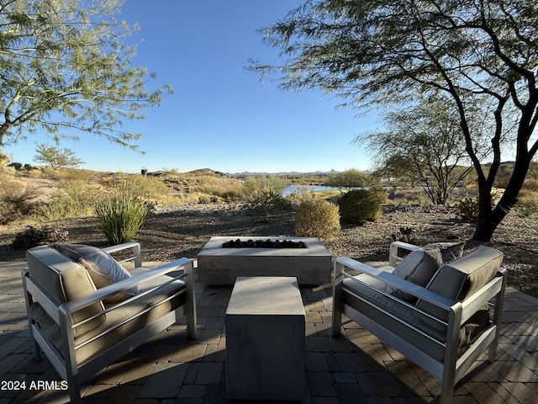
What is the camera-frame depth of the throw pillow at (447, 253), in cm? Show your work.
Edge pixels: (423, 247), (464, 246)
Actual size parallel to the image plane ≈ 27.5 cm
Size in the image = √((464 - 423)² + (247 - 246)²) = 41 px
Focal length ≈ 250 px
Depth = focal length × actual size / size in the image = 250 × 27.5 / 41 = 167.7 cm
